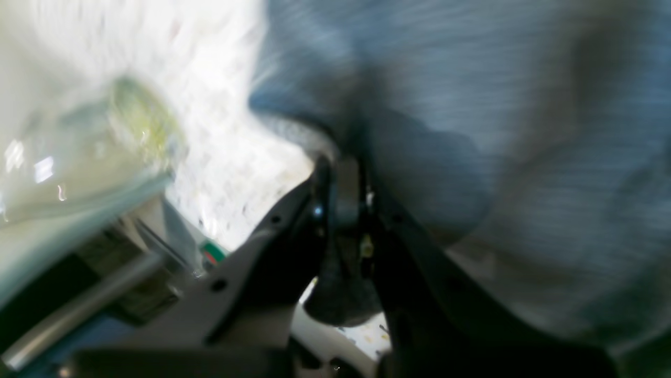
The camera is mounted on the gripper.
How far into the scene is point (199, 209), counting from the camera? Roughly 39.7 centimeters
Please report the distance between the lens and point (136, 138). Roughly 29.2 centimeters
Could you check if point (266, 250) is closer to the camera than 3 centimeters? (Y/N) N
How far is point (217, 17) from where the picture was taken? Roughly 17.2 centimeters
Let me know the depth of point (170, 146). Roughly 29.5 centimeters
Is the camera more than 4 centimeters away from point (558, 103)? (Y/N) Y
